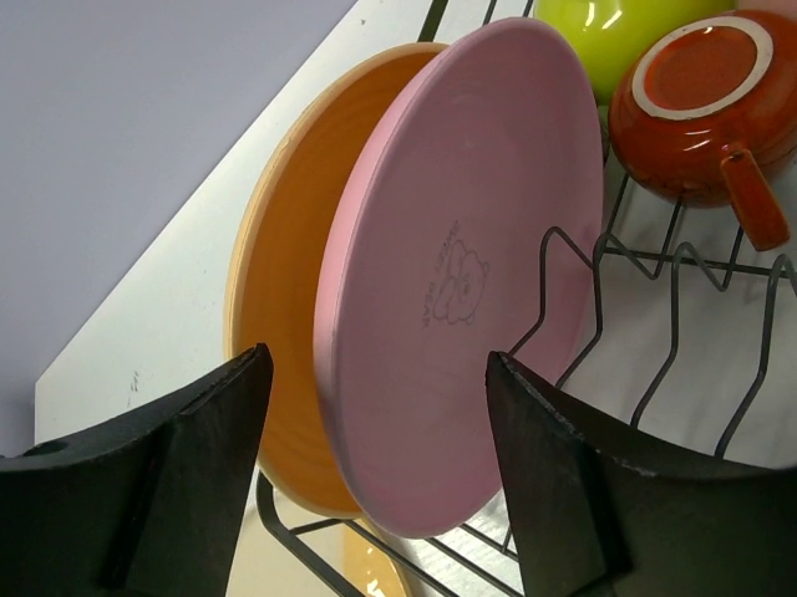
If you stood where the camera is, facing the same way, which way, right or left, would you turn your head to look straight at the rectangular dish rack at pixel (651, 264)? right
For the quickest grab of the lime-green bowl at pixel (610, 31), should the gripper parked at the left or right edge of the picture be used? right
